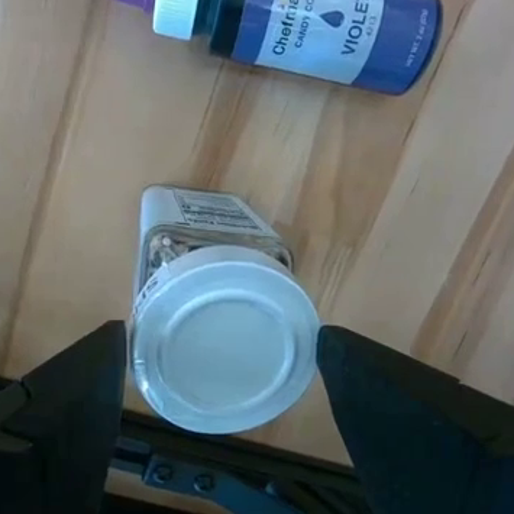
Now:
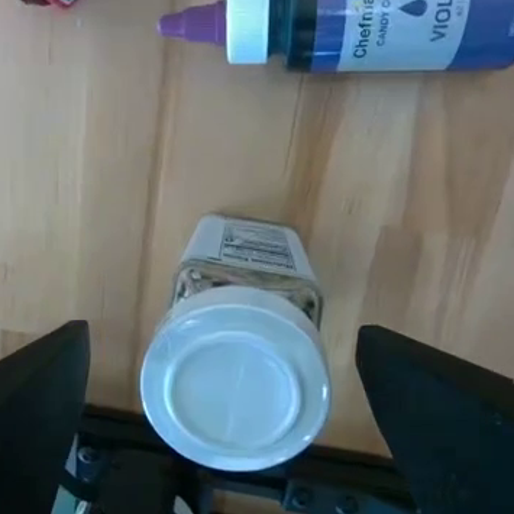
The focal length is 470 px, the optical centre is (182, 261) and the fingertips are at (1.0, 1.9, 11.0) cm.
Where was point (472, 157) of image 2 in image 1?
[360, 171]
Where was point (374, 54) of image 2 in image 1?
[291, 54]
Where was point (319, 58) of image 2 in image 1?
[240, 47]
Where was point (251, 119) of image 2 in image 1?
[167, 95]
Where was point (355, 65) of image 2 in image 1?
[272, 61]
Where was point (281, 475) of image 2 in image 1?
[145, 451]
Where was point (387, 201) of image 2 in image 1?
[282, 199]
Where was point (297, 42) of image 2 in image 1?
[222, 28]
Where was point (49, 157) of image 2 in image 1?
out of view
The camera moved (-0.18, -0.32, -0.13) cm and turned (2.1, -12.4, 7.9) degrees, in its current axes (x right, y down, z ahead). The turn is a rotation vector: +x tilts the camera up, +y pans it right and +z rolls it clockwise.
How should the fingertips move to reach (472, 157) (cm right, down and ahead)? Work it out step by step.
Match in image 1: (360, 171)
Lens distortion: small, but the parallax is too slight for a reliable depth
Depth ≈ 16.2 cm
Right of the camera = (x − centre x) × depth ÷ focal length = (472 − 182) × 16.2 ÷ 470 = 10.0 cm
Down from the camera = (y − centre y) × depth ÷ focal length = (157 − 261) × 16.2 ÷ 470 = -3.6 cm
From the fingertips = (right, down, depth) − fingertips = (10.0, -3.6, 16.2) − (1.0, 1.9, 11.0) = (9.0, -5.5, 5.2) cm
Between the fingers? no
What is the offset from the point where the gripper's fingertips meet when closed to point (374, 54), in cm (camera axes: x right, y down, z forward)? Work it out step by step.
Match in image 1: (291, 54)
Lens distortion: small
Without the rotation = (291, 54) rotated by (-2.1, 12.4, -7.9) degrees = (371, 40)
Shift in y = 40 − 54 = -14 px
Pixels from centre = 40 − 261 = -221 px
Depth = (focal length × move down − pixels from centre × move ahead) ÷ shift = (470 × (-0.32) − (-221) × (-0.13)) ÷ (-14) = (-150.4 − 28.73) ÷ (-14) = -179.13 ÷ (-14) = 12.8 cm
Right of the camera = (x − centre x) × depth ÷ focal length = (374 − 182) × 12.8 ÷ 470 = 5.2 cm
Down from the camera = (y − centre y) × depth ÷ focal length = (54 − 261) × 12.8 ÷ 470 = -5.6 cm
From the fingertips = (right, down, depth) − fingertips = (5.2, -5.6, 12.8) − (1.0, 1.9, 11.0) = (4.2, -7.5, 1.8) cm
Between the fingers? no
